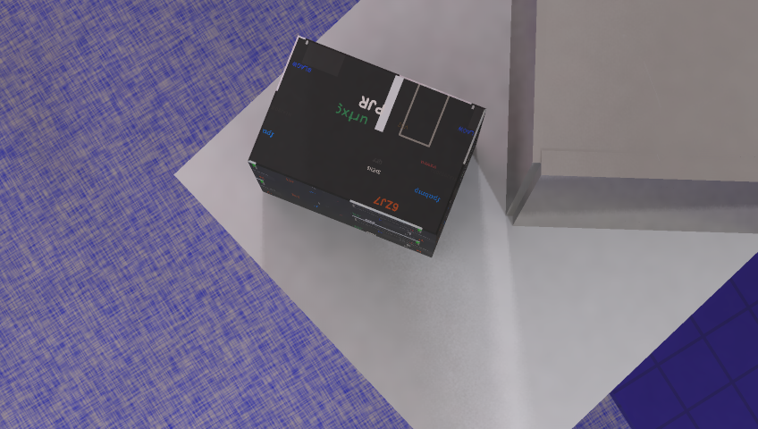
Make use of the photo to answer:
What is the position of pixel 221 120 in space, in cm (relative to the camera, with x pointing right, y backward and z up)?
(-11.8, -215.6, 7.0)

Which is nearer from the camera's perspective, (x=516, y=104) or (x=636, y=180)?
(x=636, y=180)

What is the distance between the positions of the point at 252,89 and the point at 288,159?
0.909 meters

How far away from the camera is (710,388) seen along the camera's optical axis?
1.398 m

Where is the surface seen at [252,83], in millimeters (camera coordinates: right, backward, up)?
(-94, -2158, 98)

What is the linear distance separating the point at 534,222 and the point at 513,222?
0.015m

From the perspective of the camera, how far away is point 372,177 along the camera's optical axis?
125.3 cm

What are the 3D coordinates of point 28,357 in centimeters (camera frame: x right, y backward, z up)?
(-26.0, -214.3, -10.6)

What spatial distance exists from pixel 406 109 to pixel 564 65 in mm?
129

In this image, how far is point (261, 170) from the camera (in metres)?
1.273

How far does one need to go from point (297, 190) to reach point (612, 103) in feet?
0.710

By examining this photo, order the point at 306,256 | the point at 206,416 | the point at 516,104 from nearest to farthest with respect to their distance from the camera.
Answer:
the point at 516,104, the point at 306,256, the point at 206,416

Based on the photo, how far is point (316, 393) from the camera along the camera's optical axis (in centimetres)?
214.0

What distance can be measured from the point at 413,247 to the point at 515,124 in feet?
0.305

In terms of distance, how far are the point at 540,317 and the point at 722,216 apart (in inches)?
5.06

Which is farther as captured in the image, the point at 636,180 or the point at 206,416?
the point at 206,416

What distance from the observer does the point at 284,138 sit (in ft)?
4.115

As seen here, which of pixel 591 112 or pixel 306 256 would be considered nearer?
pixel 591 112

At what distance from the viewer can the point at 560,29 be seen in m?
1.143

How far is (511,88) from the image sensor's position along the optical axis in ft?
4.513

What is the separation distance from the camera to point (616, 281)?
1.401 meters

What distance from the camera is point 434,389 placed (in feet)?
4.583

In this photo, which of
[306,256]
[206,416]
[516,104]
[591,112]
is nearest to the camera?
[591,112]
